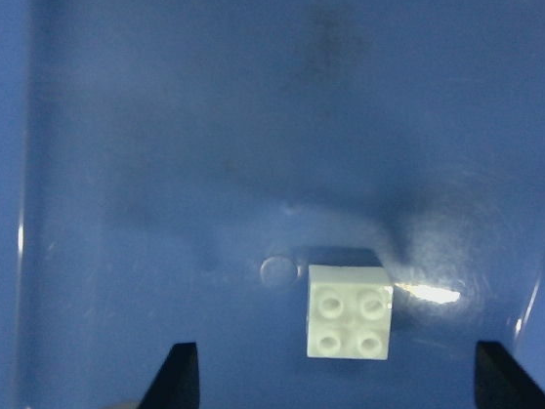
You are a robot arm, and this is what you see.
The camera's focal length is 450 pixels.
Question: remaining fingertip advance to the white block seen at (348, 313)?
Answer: About 0.014 metres.

